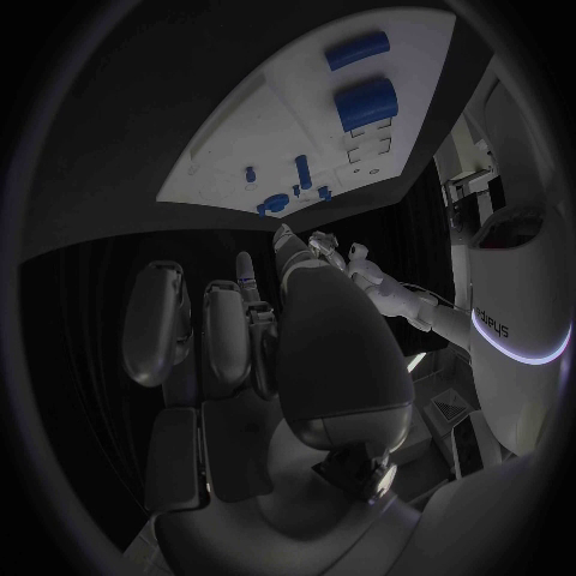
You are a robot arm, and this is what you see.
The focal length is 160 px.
Tell me: point x=221, y=163 or point x=342, y=119, which is nearer the camera? Tell me briefly.

Looks like point x=342, y=119.

Tell me: point x=414, y=359 or point x=414, y=249, which is nearer the camera? Tell me briefly.

Looks like point x=414, y=249.

Distance of point x=221, y=163 relative to point x=342, y=119? A rough figure will do. Tell me briefly.

Straight line: 14cm.

What's the z-distance of point x=372, y=222 from the camera? A rough figure will do. Answer in a sentence.

I'd estimate 117cm.

distance camera point x=403, y=222
A rough figure will do. Tell me briefly.

Depth: 112cm.

Need depth of point x=400, y=220 from the camera. A rough figure will do. Tell me briefly.

Looks like 113cm.

